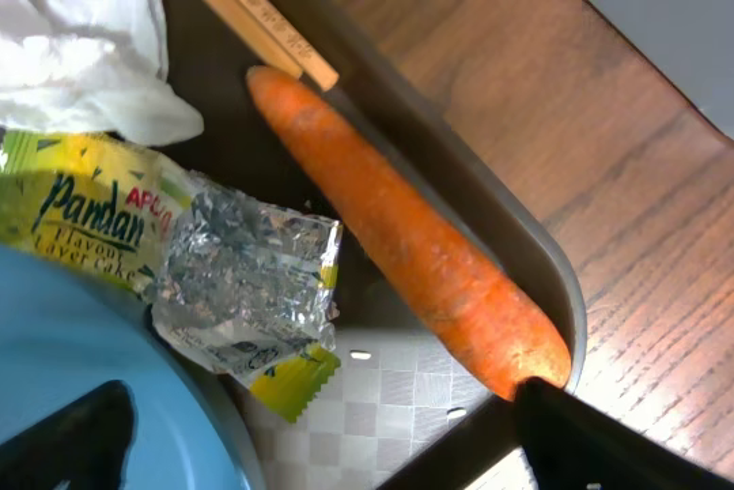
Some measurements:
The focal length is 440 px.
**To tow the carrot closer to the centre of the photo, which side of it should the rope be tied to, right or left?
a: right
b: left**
b

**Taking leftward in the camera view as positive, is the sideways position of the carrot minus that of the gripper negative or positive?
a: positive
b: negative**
b

